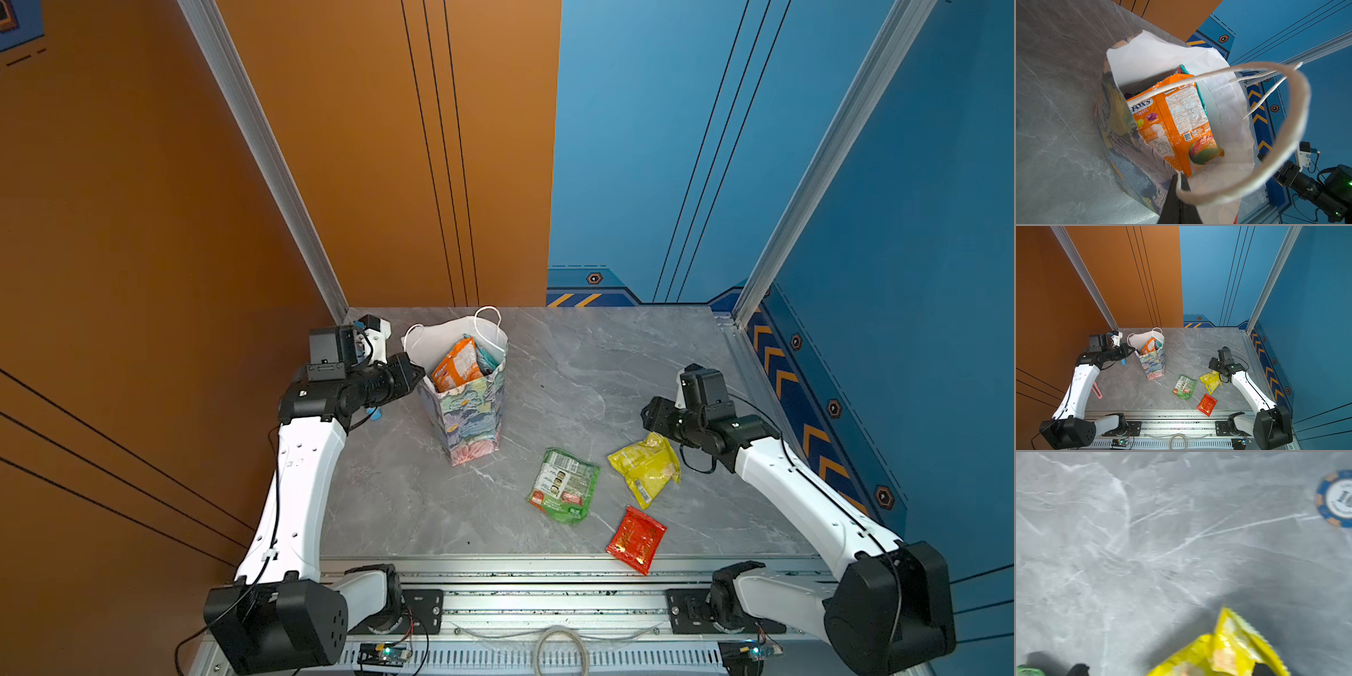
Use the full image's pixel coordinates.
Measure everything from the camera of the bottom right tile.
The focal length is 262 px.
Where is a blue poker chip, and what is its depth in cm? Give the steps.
Pixel: (1348, 498)
Edge pixels: (1348, 470), (1348, 527)
Apparent size = 527 - 470 = 57 px
Actual size ≈ 4.1 cm
Depth = focal length · actual size / apparent size = 262 · 4.1 / 57 = 18.8 cm
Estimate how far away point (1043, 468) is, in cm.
31.2
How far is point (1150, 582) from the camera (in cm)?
24.2
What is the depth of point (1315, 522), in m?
0.20
